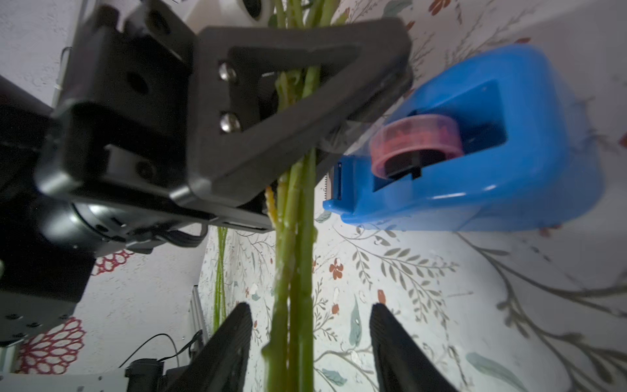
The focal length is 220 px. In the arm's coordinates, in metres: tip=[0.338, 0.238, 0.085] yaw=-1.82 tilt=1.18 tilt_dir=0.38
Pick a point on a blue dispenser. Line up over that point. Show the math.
Blue dispenser: pixel (492, 152)
Where the gripper would land: (408, 309)
Gap right in the picture ~ 0.071 m
Gap up in the picture ~ 0.049 m
Picture right, in the arm's axes = (cos(yaw), sin(yaw)) = (cos(-1.82), sin(-1.82)) = (-0.247, -0.969)
Picture up, in the arm's axes = (-sin(yaw), cos(yaw)) = (0.969, -0.247)
Move = gap right * picture right + gap up * picture up = 0.071 * (-0.247, -0.969) + 0.049 * (0.969, -0.247) = (0.030, -0.081) m
Goal = tip + move = (0.338, 0.238) + (0.030, -0.081) = (0.368, 0.157) m
Length of the move = sqrt(0.030**2 + (-0.081)**2) = 0.086 m
Already lined up (within 0.02 m)? 0.086 >= 0.02, so no
